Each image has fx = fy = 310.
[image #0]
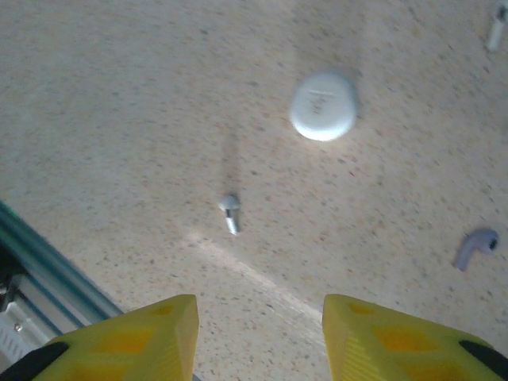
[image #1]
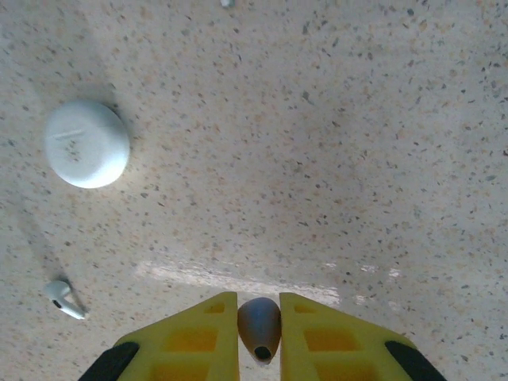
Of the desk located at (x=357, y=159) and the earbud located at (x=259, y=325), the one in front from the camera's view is the earbud.
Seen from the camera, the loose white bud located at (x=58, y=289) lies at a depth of 0.209 m.
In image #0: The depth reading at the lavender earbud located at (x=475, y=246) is 0.201 m.
